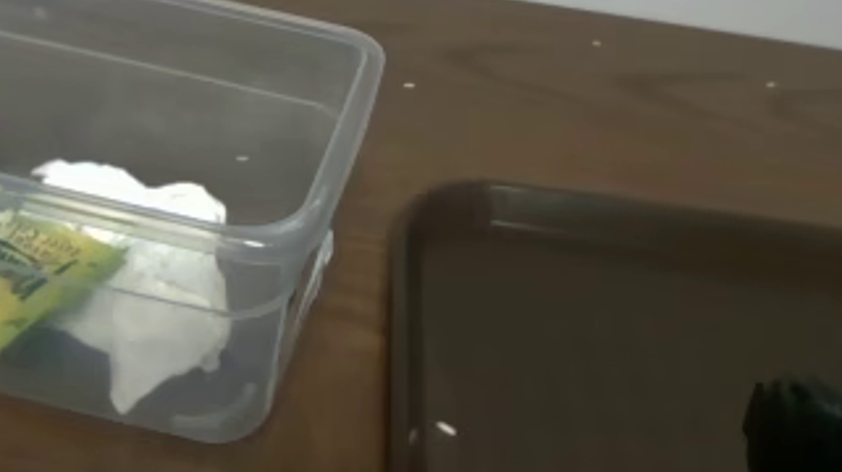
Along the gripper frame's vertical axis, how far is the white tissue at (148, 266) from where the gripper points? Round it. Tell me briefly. It's 6cm down.
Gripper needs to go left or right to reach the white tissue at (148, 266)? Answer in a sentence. To bring the tool in line with the white tissue at (148, 266), nudge it left.
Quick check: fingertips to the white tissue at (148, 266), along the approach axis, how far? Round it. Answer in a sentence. Along where the gripper points, the separation between its tips and the white tissue at (148, 266) is 12cm.
